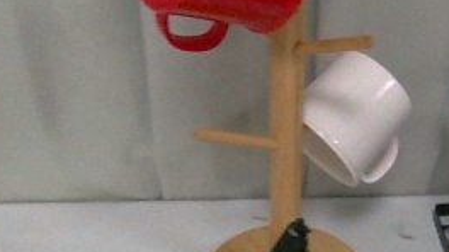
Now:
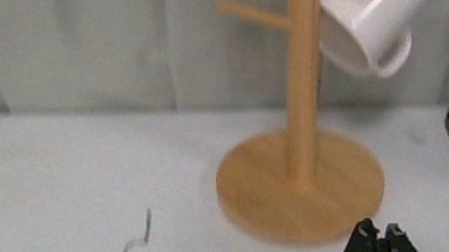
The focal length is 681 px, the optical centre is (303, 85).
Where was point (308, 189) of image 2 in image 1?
out of view
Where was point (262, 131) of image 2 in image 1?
[248, 229]
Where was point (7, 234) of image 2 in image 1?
out of view
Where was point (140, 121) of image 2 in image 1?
[125, 213]
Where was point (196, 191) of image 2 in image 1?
out of view
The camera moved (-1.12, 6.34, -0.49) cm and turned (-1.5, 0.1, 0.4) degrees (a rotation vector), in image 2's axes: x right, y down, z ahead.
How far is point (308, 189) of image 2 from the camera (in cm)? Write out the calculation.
Same point in image 1: out of view, so can't triangulate
Estimated depth ≈ 49.3 cm
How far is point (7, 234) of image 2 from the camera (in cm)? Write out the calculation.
Same point in image 1: out of view, so can't triangulate
Estimated depth ≈ 46.7 cm
